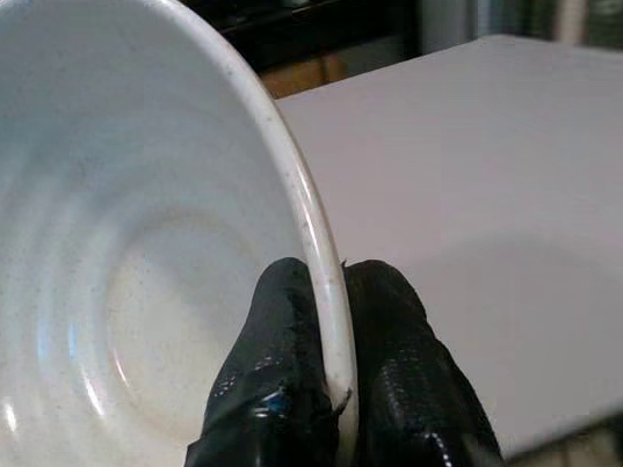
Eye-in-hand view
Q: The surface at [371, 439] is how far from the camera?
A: approximately 2.3 inches
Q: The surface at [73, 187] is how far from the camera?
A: approximately 5.5 inches
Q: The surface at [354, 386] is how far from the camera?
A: approximately 2.5 inches
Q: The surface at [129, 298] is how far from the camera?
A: approximately 5.5 inches
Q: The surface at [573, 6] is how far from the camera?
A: approximately 43.5 inches
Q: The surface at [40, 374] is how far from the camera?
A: approximately 5.6 inches
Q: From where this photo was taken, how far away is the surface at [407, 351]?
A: approximately 2.5 inches
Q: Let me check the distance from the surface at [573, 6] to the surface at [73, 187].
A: approximately 50.3 inches
